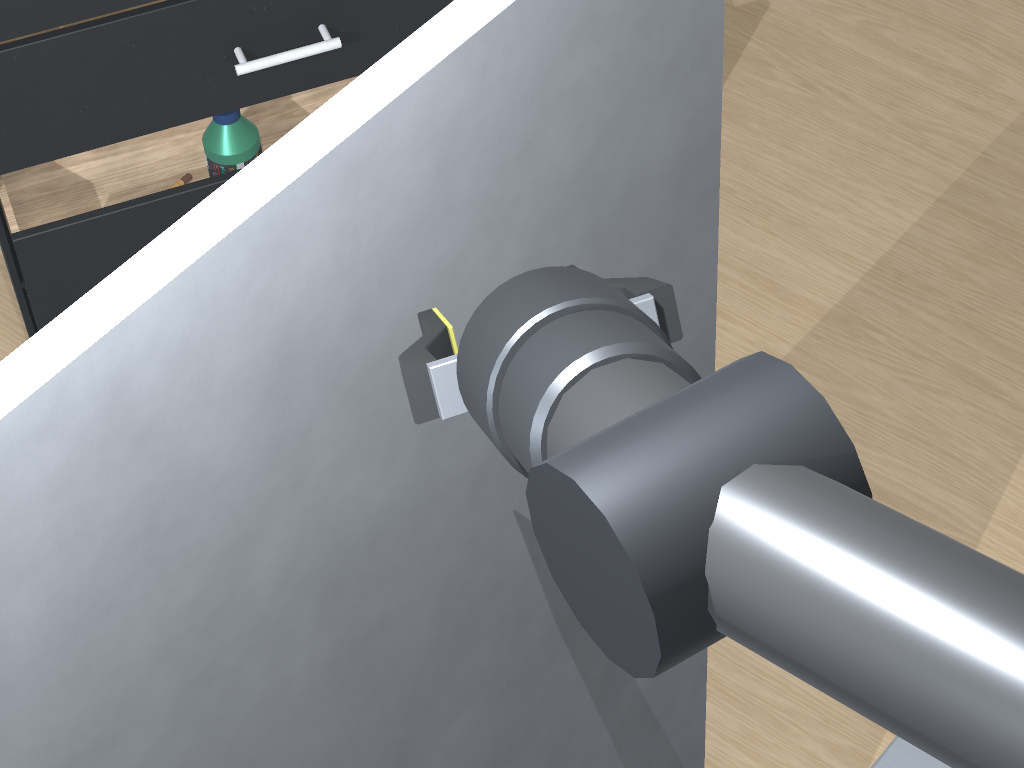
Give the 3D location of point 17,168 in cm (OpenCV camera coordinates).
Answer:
(-50.4, -22.0, 230.6)

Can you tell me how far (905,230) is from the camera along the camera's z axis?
8.721 ft

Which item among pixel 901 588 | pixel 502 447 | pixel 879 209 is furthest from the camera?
pixel 879 209

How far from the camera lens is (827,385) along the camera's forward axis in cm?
250.2

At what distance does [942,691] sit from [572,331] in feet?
0.721

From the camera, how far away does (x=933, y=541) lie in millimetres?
632

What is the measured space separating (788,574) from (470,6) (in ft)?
1.133

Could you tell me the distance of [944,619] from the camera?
0.606 meters

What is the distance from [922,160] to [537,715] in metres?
1.621

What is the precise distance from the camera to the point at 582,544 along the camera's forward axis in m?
0.682

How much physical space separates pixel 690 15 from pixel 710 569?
1.403ft

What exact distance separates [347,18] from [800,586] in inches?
69.23

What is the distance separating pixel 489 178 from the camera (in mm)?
949

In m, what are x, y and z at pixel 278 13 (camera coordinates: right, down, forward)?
(-0.236, -0.374, 2.286)

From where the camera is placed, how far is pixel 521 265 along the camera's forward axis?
3.301ft

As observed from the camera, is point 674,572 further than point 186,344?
No

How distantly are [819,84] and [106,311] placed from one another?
2137mm

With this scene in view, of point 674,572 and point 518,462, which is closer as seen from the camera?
point 674,572

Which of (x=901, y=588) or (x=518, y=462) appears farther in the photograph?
(x=518, y=462)

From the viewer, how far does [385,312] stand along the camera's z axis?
932 mm

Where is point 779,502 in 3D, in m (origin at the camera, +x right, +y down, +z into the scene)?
(0.077, 0.034, 0.654)

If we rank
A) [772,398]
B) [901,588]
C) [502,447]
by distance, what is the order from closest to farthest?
[901,588] < [772,398] < [502,447]

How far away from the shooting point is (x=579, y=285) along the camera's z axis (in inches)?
31.83
